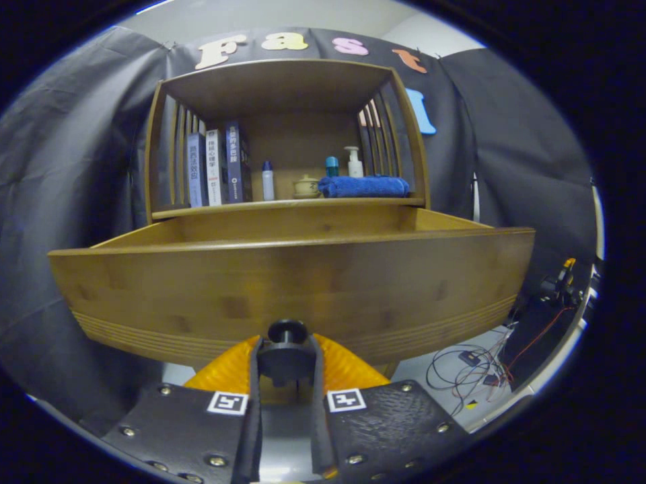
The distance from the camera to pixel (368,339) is 156 millimetres.
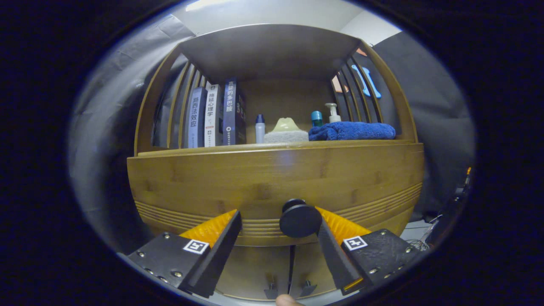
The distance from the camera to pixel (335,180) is 149 millimetres.
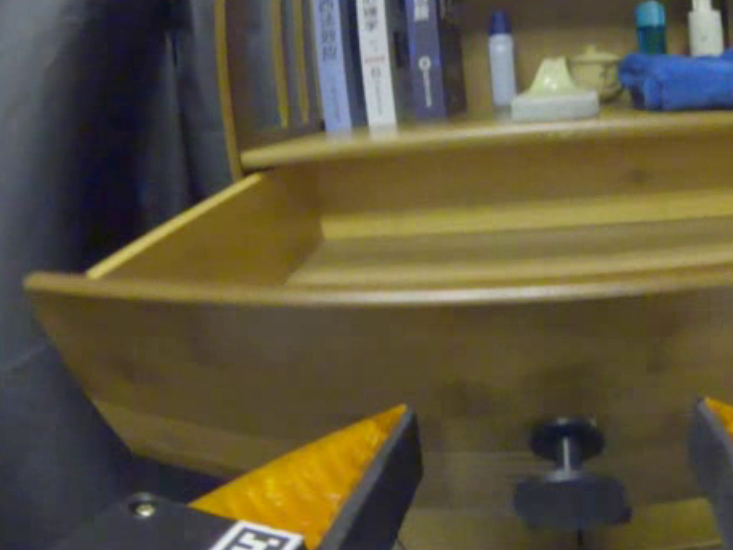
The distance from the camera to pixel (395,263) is 468 millimetres.
